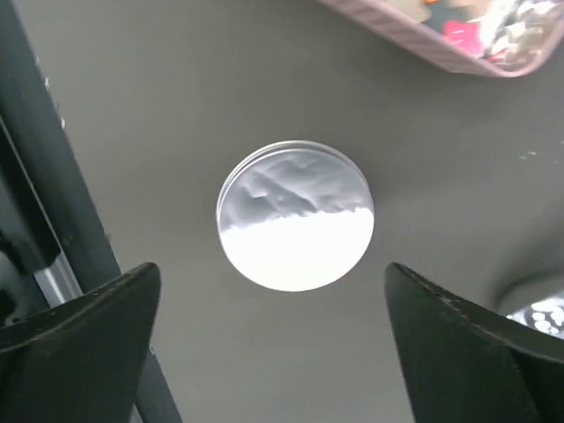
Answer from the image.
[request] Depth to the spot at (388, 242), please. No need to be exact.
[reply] Roughly 0.23 metres.
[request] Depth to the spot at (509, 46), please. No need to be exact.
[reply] Roughly 0.18 metres.
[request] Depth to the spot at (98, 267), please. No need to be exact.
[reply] Roughly 0.24 metres.
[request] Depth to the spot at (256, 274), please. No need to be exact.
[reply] Roughly 0.23 metres.
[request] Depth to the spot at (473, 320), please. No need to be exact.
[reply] Roughly 0.09 metres.
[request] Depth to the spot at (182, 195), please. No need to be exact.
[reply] Roughly 0.22 metres.
